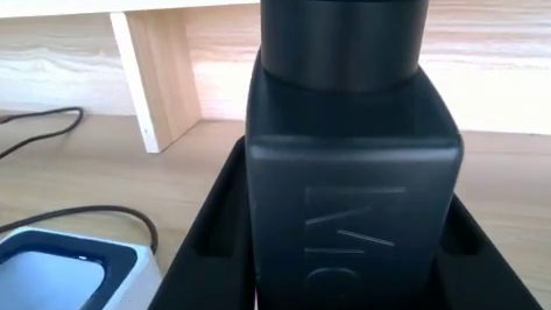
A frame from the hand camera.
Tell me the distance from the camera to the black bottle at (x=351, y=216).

2.6 in

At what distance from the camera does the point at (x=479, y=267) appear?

3.0 in

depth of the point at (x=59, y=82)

22.4 in

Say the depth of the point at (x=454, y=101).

15.1 in

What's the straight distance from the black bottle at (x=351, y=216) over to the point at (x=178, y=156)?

14.8 in

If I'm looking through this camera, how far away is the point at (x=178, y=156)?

16.7 in

